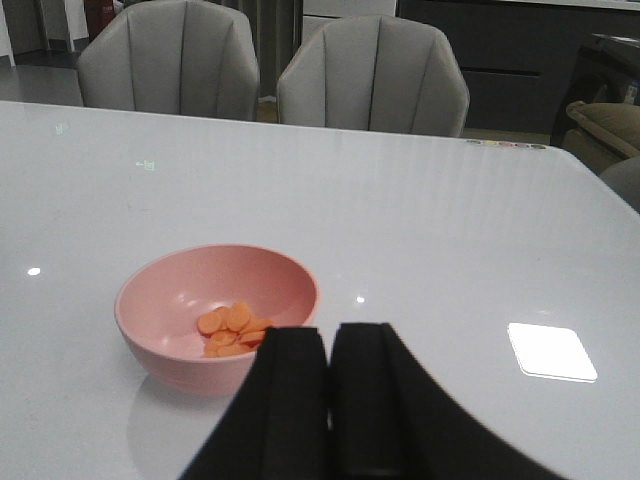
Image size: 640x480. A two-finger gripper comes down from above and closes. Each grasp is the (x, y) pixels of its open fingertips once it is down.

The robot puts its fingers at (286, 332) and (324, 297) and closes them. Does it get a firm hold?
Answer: No

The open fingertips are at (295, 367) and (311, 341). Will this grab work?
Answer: No

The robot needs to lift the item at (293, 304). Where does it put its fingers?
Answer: [[290, 343], [317, 365]]

